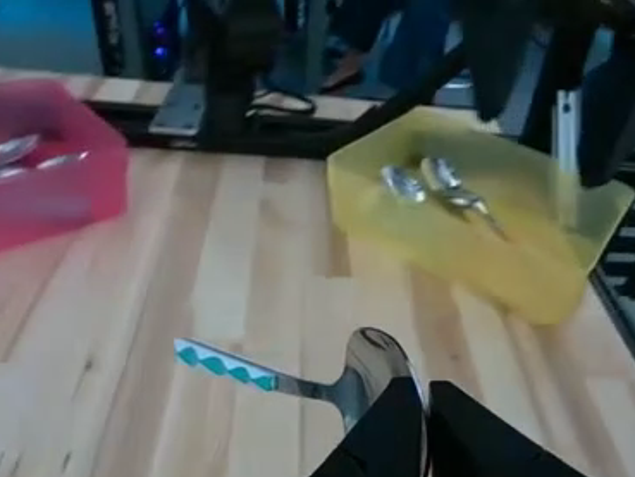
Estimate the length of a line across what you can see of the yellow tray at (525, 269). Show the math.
Physical span ≈ 27.0 cm
Edge pixels: (348, 145), (594, 261)
Span in the image = √((594 - 348)² + (261 - 145)²) = 272 px
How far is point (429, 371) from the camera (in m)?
0.421
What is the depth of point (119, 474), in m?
0.327
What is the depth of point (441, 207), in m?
0.585
